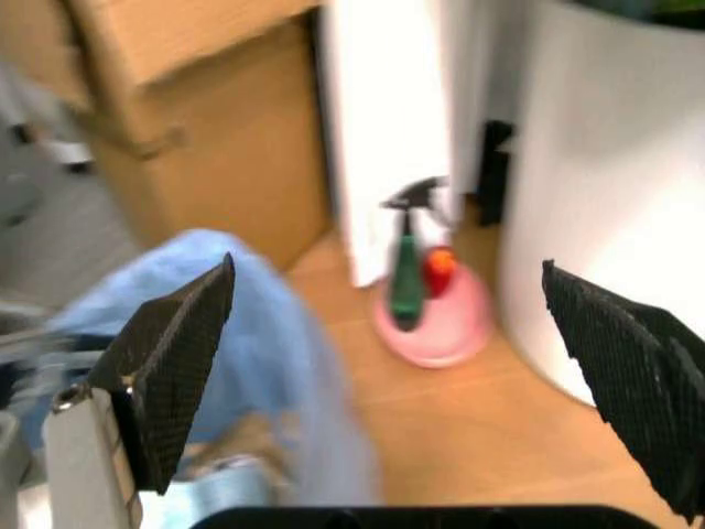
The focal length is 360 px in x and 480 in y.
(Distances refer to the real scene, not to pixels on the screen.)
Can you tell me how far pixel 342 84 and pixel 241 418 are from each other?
1.400ft

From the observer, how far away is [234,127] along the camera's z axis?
659 millimetres

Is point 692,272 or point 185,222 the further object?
point 185,222

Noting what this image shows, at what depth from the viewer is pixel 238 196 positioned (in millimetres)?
713

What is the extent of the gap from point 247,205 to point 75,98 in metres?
0.309

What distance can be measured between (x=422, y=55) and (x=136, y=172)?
19.36 inches

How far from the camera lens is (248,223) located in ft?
2.463

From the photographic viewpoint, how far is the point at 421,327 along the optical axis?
0.693 m

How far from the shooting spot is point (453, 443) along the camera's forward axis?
1.840 ft

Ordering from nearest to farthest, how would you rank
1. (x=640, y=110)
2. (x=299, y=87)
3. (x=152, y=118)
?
(x=640, y=110), (x=152, y=118), (x=299, y=87)

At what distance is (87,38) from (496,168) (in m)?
0.836

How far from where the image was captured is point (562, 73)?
40.2 centimetres

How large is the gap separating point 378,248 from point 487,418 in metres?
0.326

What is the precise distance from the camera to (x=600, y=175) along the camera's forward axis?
0.404 m

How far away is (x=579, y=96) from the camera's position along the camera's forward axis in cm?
39.2

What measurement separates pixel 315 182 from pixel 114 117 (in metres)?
0.433

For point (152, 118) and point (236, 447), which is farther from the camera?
point (152, 118)

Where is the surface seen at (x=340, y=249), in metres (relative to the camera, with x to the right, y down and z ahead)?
(-0.017, -0.034, 0.863)

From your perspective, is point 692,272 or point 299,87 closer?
point 692,272

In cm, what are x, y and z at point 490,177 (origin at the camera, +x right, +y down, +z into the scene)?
(35.8, -16.9, 88.8)

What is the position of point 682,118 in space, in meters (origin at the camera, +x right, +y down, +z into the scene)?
(0.322, -0.108, 0.337)

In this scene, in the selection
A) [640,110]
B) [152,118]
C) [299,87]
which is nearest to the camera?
[640,110]

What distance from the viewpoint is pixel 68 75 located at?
47.1cm
